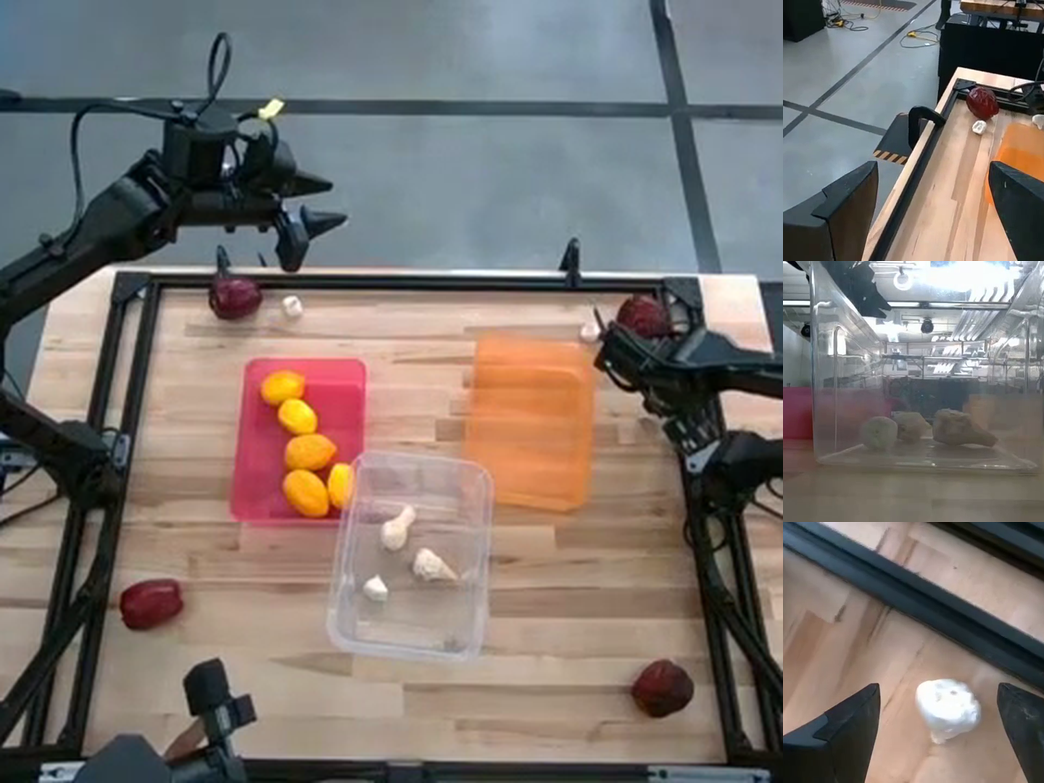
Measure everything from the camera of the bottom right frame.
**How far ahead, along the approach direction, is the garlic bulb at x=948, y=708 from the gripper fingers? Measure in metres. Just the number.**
0.006

